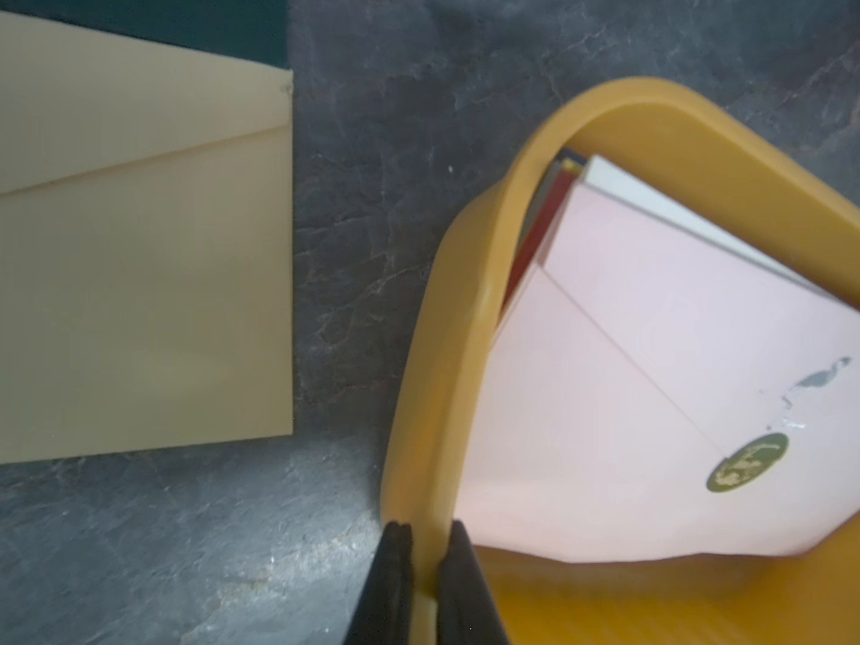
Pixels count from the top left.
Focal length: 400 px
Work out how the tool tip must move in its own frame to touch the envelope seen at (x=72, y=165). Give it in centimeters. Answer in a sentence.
Travel 9.4 cm to the left, 7.1 cm up and 5.0 cm forward.

